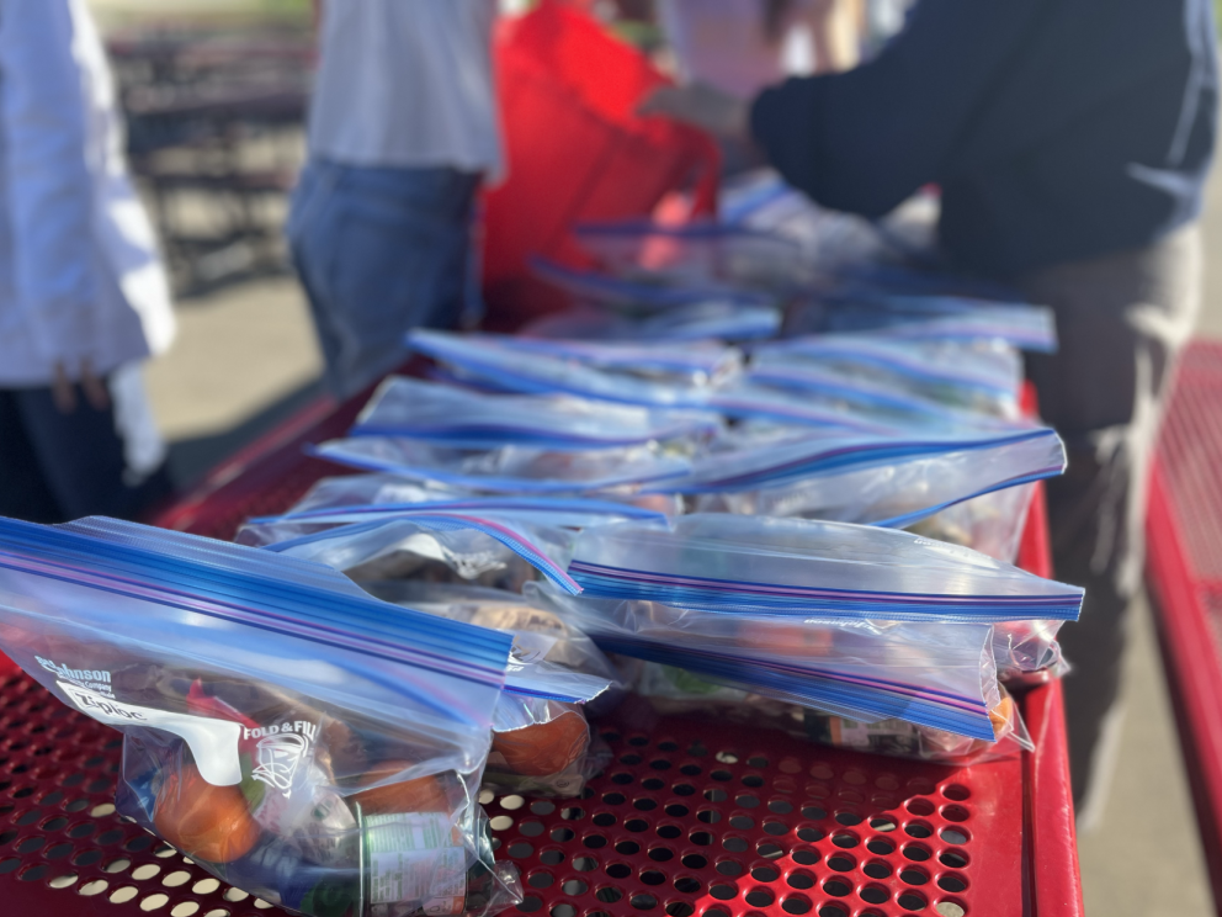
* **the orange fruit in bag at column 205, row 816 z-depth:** 69.6 centimeters
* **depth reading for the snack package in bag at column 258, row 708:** 69.5 centimeters
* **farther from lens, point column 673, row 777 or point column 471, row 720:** Point column 673, row 777
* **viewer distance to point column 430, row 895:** 68.9 centimeters
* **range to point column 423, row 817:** 68.9 centimeters
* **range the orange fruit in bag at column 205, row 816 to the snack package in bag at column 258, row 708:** 5.9 centimeters
